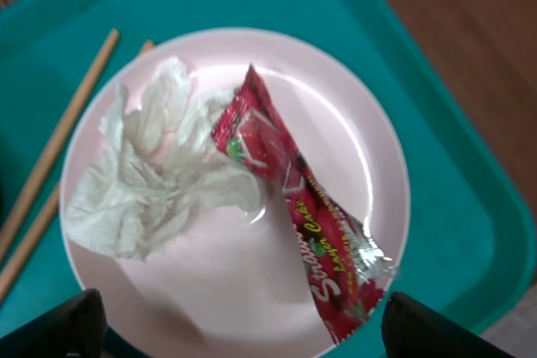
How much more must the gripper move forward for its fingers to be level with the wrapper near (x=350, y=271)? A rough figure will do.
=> 4 cm.
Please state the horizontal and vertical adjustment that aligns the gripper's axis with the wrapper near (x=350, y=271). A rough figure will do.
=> Right by 5 cm, down by 2 cm.
